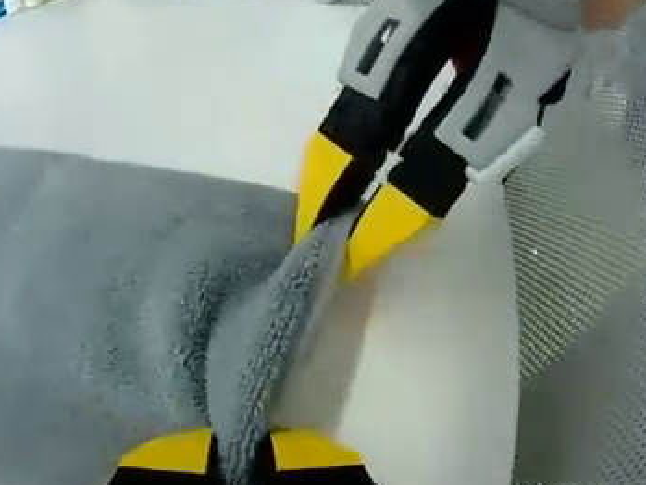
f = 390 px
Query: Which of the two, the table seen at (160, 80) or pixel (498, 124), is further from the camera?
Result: table seen at (160, 80)
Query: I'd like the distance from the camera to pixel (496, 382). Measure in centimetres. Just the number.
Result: 15.5
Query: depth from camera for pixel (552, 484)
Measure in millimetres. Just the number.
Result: 122
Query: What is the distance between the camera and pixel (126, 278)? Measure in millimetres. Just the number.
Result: 147
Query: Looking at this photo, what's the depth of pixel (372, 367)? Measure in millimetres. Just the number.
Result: 154
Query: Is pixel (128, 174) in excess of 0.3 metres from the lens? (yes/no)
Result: No.
